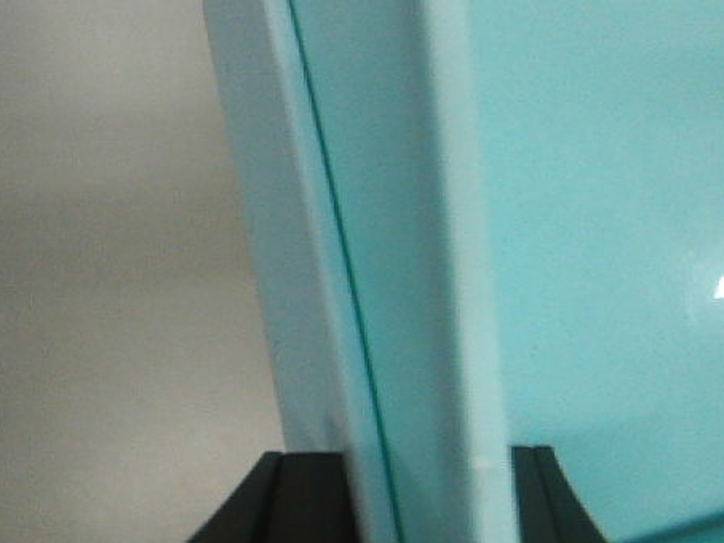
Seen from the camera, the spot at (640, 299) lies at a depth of 0.182 metres.
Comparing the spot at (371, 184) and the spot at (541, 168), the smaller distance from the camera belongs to the spot at (371, 184).
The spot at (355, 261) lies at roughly 0.095 metres from the camera.
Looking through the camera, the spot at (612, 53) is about 0.181 metres away.
